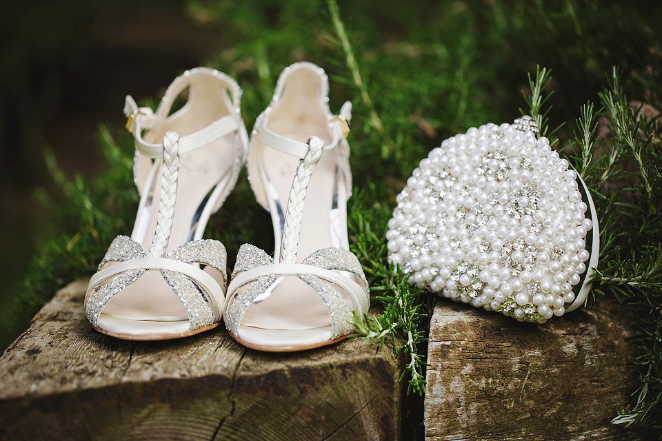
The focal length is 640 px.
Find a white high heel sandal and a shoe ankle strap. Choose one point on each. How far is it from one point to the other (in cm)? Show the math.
White high heel sandal: at (300, 226), depth ~ 41.3 cm
Shoe ankle strap: at (185, 142), depth ~ 42.6 cm
Offset across the image ~ 9.5 cm
Depth offset = 42.6 - 41.3 = 1.3 cm
Straight-line distance = sqrt(offset across the image**2 + depth offset**2) = sqrt(9.5**2 + 1.3**2) = 9.6 cm
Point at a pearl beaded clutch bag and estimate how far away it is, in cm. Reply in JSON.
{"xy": [498, 224], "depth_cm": 38.4}
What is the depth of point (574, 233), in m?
0.37
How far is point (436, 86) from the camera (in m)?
0.61
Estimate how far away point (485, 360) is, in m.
0.37
